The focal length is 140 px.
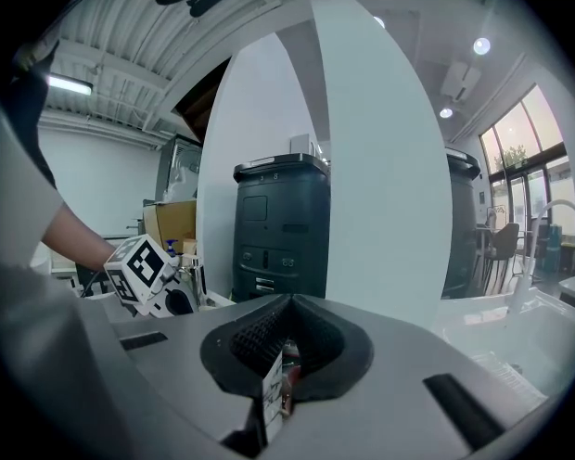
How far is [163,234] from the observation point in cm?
67.8

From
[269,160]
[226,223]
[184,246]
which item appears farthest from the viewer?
[226,223]

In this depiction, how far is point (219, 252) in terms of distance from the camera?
0.902 metres

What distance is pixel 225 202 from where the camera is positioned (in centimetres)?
93.1

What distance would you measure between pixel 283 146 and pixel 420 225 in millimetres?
1814

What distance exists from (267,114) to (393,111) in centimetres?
155.2

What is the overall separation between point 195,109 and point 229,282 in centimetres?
250.6

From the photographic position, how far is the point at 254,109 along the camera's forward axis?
1063mm

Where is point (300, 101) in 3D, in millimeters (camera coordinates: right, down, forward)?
(218, -2378, 2036)

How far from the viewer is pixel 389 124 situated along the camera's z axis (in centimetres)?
17.2

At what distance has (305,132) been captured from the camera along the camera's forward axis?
2354 mm

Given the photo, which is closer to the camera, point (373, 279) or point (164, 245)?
point (373, 279)

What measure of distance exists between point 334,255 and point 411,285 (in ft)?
0.465

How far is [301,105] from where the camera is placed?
2110 mm

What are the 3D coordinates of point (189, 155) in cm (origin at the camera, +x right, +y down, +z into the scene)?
(-119.9, -90.3, 139.2)

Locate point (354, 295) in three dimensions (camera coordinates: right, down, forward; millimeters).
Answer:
(117, 115, 218)

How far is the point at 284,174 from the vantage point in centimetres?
63.3

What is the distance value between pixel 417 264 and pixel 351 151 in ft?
0.715

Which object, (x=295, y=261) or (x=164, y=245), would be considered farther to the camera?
(x=164, y=245)

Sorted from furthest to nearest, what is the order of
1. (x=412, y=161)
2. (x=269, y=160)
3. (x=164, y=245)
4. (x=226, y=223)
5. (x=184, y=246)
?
1. (x=226, y=223)
2. (x=164, y=245)
3. (x=269, y=160)
4. (x=184, y=246)
5. (x=412, y=161)

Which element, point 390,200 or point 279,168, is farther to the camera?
point 279,168

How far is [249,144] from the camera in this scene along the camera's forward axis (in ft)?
3.550

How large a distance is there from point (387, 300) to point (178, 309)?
0.384 meters
